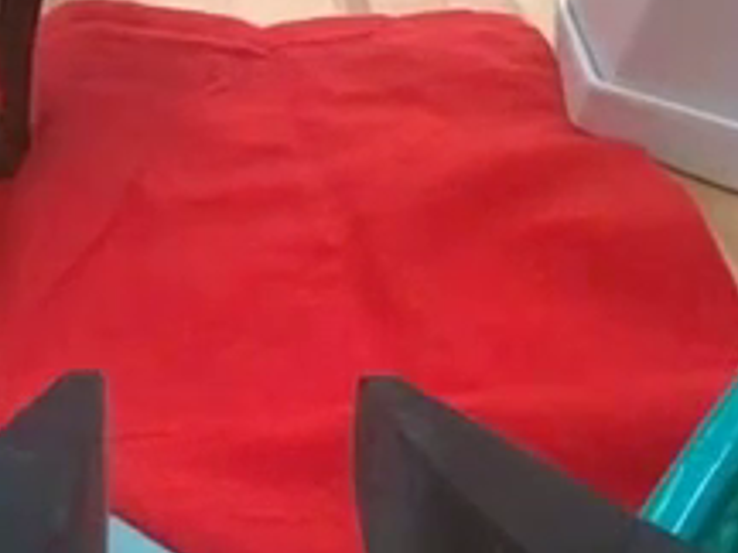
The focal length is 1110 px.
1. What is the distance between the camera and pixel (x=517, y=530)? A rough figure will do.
Pixel (x=517, y=530) sits about 8 centimeters away.
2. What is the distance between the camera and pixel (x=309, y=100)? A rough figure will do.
Pixel (x=309, y=100) sits about 43 centimeters away.
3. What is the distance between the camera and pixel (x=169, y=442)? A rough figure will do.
Pixel (x=169, y=442) sits about 31 centimeters away.
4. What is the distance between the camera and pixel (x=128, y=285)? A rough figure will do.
Pixel (x=128, y=285) sits about 35 centimeters away.
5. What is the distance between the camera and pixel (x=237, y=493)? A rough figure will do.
Pixel (x=237, y=493) sits about 30 centimeters away.
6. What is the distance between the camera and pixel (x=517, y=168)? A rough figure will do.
Pixel (x=517, y=168) sits about 40 centimeters away.
